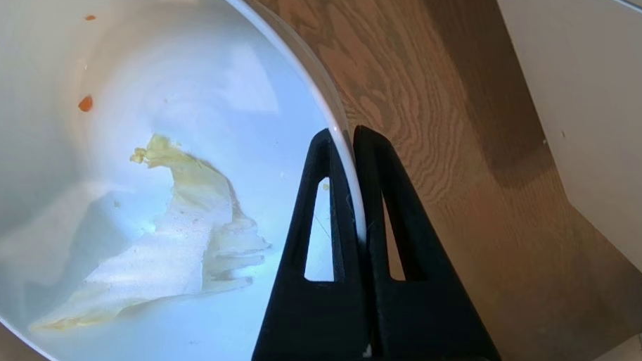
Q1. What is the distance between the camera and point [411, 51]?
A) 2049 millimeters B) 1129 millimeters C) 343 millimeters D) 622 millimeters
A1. D

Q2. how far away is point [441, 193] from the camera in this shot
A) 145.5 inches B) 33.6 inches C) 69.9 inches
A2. B

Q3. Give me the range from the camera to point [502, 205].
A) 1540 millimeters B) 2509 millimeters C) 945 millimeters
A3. C

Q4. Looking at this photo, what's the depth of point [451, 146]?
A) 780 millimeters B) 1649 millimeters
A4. A

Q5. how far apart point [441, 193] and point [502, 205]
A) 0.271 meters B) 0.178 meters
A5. B

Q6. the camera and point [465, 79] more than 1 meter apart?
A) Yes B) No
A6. B

